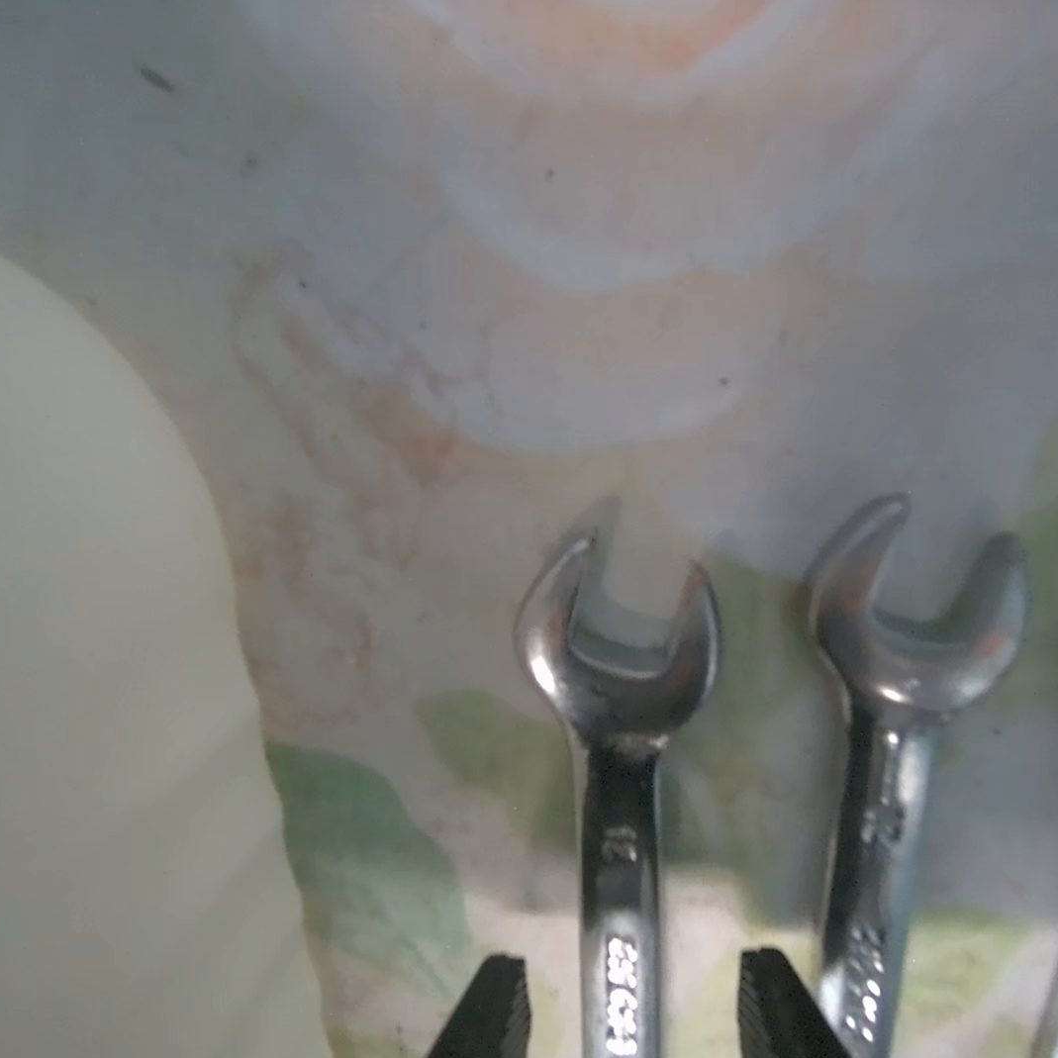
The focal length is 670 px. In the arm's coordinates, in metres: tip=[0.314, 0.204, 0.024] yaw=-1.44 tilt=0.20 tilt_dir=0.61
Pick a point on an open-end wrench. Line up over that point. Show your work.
Open-end wrench: pixel (619, 807)
Spot straight below the gripper: (623, 923)
Offset right in the picture ~ 0.000 m
Offset up in the picture ~ 0.020 m
Picture right, in the arm's axes = (cos(yaw), sin(yaw)) = (cos(-1.44), sin(-1.44)) = (0.130, -0.991)
Picture up, in the arm's axes = (-sin(yaw), cos(yaw)) = (0.991, 0.130)
Move = offset right * picture right + offset up * picture up = 0.000 * (0.130, -0.991) + 0.020 * (0.991, 0.130) = (0.020, 0.003) m
Target = tip + move = (0.314, 0.204) + (0.020, 0.003) = (0.334, 0.207) m
Distance to move = sqrt(0.020**2 + 0.003**2) = 0.02022 m
Lined up before moving (within 0.02 m)? 0.02022 >= 0.02, so no
